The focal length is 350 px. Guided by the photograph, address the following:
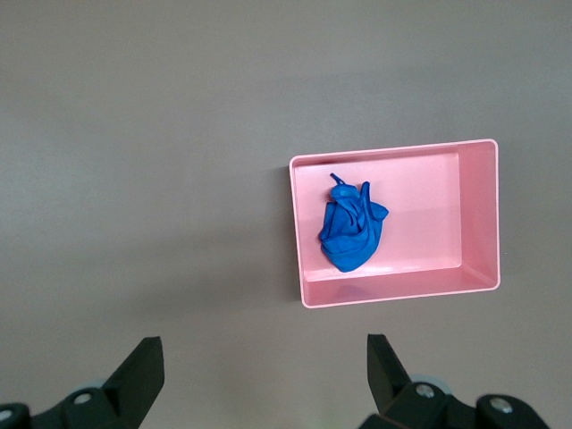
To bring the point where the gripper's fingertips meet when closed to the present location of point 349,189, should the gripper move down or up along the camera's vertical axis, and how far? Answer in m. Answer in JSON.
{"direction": "up", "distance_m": 0.104}

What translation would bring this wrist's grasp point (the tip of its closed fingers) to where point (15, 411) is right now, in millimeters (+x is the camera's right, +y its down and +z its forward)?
(-66, -4, -66)

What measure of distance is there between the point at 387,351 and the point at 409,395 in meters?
0.028

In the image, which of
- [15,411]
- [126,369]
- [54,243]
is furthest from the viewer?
[54,243]

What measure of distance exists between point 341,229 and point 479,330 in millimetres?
343

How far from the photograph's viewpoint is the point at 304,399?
0.674 meters

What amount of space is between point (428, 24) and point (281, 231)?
0.435 m

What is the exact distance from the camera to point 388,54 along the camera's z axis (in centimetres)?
58.8

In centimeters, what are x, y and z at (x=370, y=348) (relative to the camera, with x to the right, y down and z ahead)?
(3.4, 5.5, 14.2)

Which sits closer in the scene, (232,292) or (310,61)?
(310,61)

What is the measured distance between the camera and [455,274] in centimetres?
61.2

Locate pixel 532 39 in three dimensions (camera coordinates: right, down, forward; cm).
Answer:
(41.8, -30.2, 58.7)

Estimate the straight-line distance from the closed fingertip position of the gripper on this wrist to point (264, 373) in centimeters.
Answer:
55.9

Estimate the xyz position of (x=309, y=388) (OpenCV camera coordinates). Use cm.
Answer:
(4.2, 33.6, 67.1)

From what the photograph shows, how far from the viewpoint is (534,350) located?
0.666 metres

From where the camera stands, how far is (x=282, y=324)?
2.141 feet

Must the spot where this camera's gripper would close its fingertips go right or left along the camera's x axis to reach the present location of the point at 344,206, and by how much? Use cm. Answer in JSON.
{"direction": "right", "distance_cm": 10.6}

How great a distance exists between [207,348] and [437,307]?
443 millimetres

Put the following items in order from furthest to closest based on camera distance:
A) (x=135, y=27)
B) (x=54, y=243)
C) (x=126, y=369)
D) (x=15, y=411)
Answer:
(x=54, y=243), (x=135, y=27), (x=126, y=369), (x=15, y=411)

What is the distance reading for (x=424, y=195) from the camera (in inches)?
24.55

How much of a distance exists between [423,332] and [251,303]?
0.332 meters

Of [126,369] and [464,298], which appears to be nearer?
[126,369]

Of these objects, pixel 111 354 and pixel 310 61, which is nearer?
pixel 310 61

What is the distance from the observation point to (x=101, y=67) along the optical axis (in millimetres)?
586

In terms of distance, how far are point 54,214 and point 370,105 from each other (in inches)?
23.48

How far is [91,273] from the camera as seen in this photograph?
0.634 metres

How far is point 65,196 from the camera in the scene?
2.016ft
